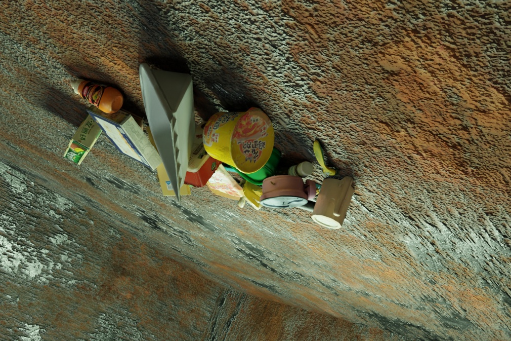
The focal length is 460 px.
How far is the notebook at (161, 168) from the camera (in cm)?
128.9
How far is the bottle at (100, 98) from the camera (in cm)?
120.2
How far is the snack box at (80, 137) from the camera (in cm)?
148.0
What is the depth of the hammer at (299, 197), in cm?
130.9
